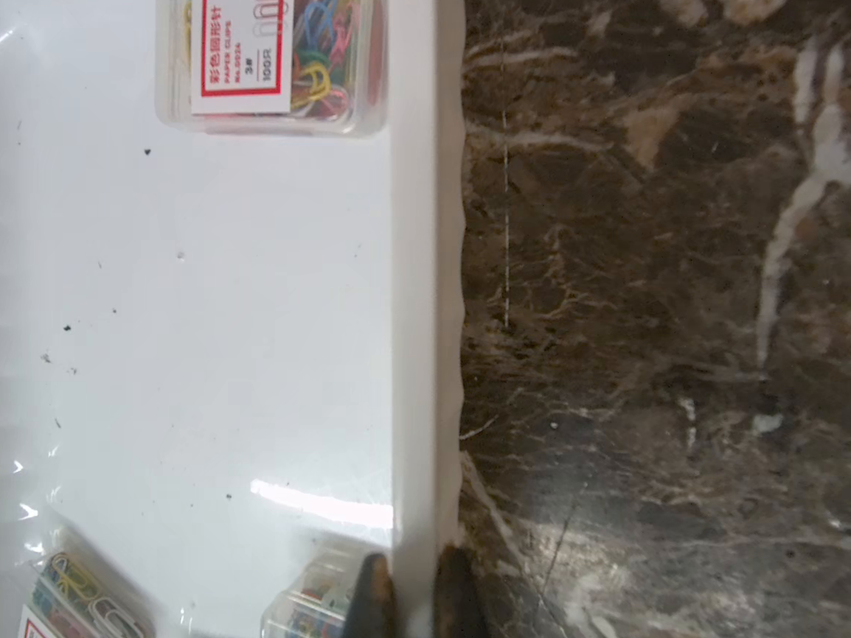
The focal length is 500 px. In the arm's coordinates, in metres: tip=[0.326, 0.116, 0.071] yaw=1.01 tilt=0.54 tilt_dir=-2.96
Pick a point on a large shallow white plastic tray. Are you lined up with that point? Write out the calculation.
Large shallow white plastic tray: pixel (89, 309)
Going straight down, the gripper lands at: (494, 463)
Offset right in the image ~ -0.150 m
Offset up in the image ~ 0.040 m
Image right, in the arm's axes = (cos(yaw), sin(yaw)) = (cos(1.01), sin(1.01)) = (0.532, 0.847)
Image up, in the arm's axes = (-sin(yaw), cos(yaw)) = (-0.847, 0.532)
Move = offset right * image right + offset up * image up = -0.150 * (0.532, 0.847) + 0.040 * (-0.847, 0.532) = (-0.114, -0.106) m
Target = tip + move = (0.326, 0.116) + (-0.114, -0.106) = (0.212, 0.010) m
Distance to move = sqrt((-0.114)**2 + (-0.106)**2) = 0.156 m
Lined up (within 0.02 m)? 0.156 >= 0.02, so no
